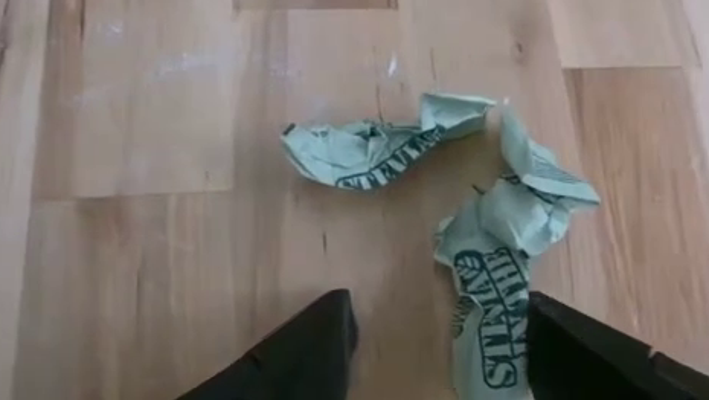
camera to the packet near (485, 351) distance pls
Approximately 9.7 centimetres.
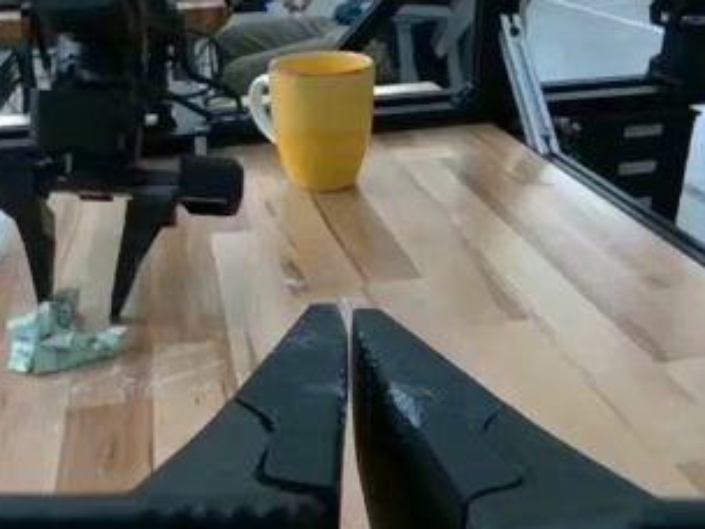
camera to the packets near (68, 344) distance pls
Approximately 41.6 centimetres.
